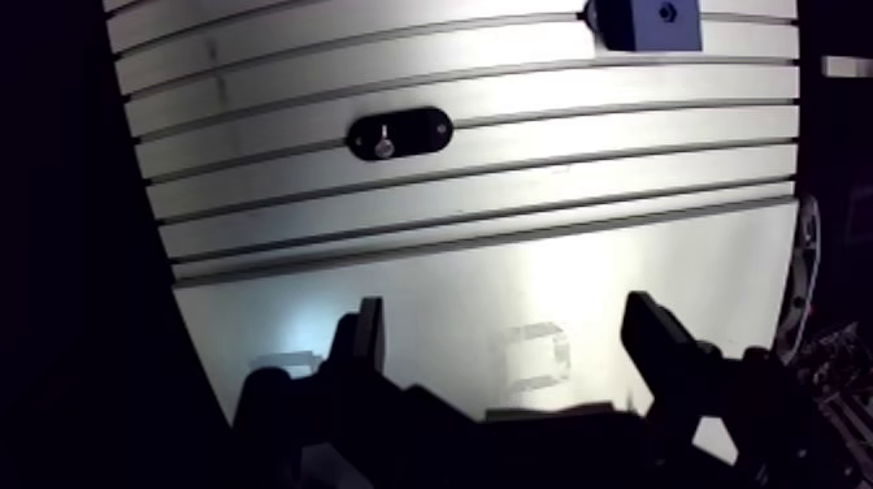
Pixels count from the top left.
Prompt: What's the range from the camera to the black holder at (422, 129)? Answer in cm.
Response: Estimated at 47.4 centimetres.

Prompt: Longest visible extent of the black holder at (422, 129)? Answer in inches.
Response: Approximately 4.3 inches.

